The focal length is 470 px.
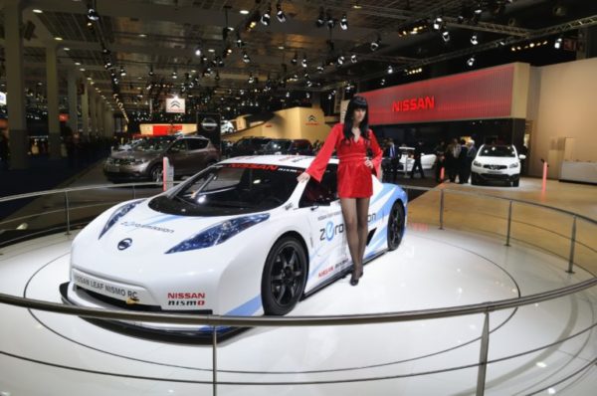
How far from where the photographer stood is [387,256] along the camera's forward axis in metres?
5.67

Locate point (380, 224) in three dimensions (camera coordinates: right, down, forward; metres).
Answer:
(0.94, 0.30, 5.32)

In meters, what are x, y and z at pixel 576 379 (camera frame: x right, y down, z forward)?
(1.72, 1.13, 2.89)

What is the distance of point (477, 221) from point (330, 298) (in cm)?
529

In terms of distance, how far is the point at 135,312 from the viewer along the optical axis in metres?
1.88

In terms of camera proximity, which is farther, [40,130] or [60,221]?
[40,130]

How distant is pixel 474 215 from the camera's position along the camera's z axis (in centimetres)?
919

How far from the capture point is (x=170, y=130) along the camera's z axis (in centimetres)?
3412

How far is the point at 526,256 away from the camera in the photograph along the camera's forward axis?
6.01 m

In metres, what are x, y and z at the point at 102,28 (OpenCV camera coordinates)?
(-7.91, -6.86, 18.88)

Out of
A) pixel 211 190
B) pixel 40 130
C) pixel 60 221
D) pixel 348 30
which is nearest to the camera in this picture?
pixel 211 190

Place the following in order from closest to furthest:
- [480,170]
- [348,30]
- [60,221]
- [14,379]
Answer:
[14,379], [60,221], [480,170], [348,30]

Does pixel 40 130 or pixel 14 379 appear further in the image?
pixel 40 130

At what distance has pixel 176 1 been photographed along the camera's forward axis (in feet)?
50.5

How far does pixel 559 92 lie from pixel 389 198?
1637 cm

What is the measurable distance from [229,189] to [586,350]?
3333 millimetres

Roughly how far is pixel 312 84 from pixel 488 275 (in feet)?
100

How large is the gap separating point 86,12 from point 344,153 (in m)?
15.8

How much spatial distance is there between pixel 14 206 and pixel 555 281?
914cm

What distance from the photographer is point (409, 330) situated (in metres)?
3.58

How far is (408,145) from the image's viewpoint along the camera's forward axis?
994 inches

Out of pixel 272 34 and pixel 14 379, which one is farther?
pixel 272 34

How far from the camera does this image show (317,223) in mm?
4105
